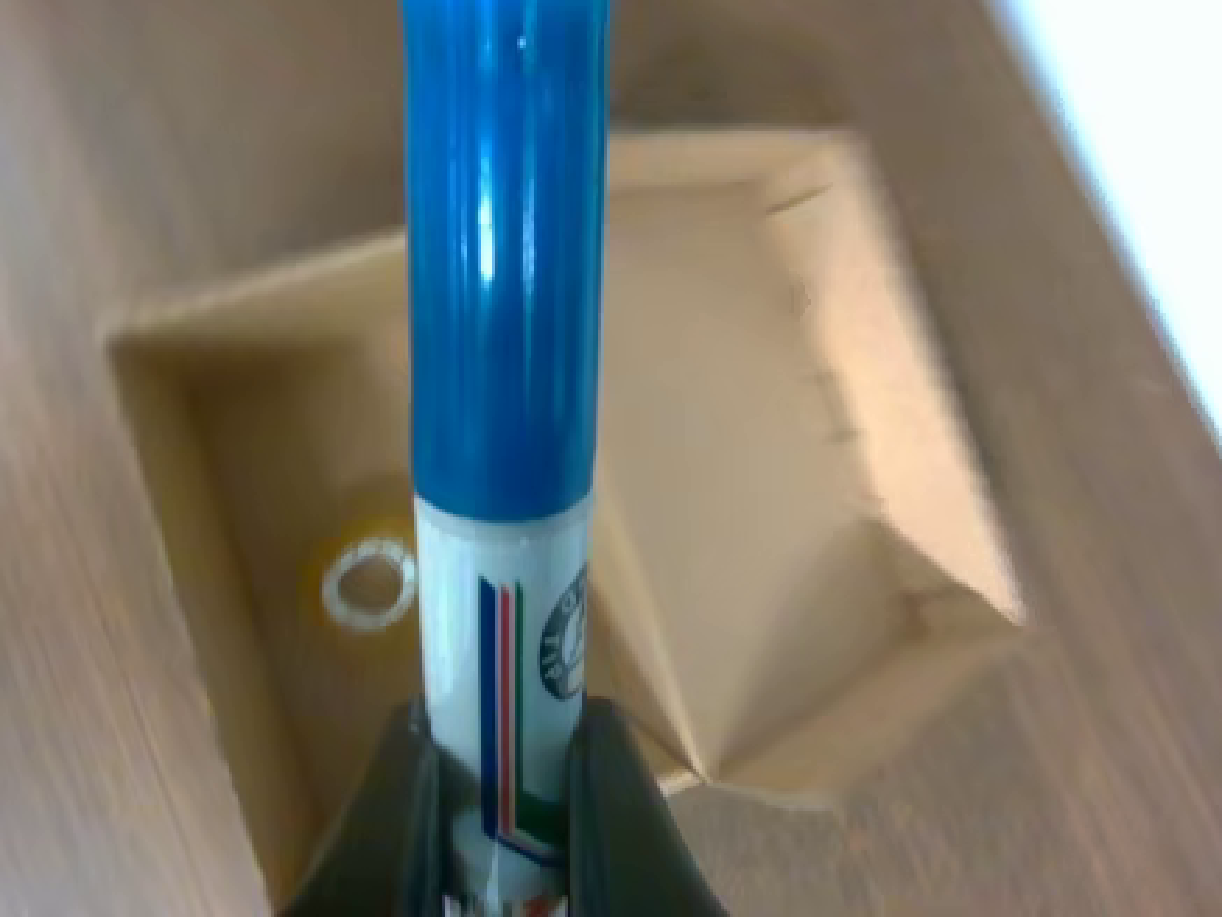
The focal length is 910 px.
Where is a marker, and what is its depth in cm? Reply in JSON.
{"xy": [504, 32], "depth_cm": 5.9}
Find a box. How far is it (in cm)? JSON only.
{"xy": [803, 605], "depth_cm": 31.4}
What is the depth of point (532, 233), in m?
0.063
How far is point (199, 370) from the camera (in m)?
0.359
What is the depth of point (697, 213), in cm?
33.5
